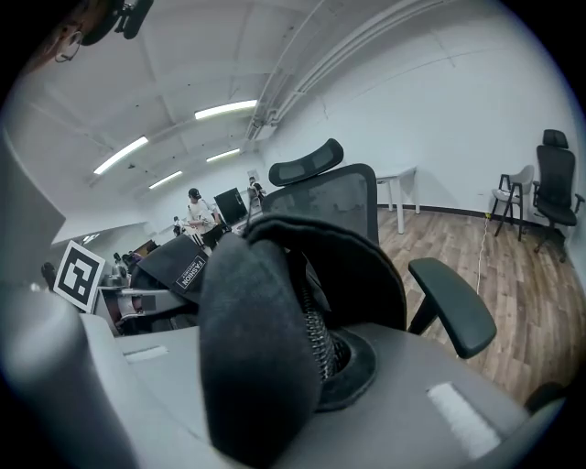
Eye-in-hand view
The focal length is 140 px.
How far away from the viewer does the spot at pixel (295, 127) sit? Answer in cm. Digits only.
337

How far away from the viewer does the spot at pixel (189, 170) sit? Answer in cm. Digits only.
427

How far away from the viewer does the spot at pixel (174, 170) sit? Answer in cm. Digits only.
383

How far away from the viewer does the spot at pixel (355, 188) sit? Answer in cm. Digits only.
52

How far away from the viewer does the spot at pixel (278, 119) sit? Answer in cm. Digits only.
328

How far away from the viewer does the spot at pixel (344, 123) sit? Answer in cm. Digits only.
224

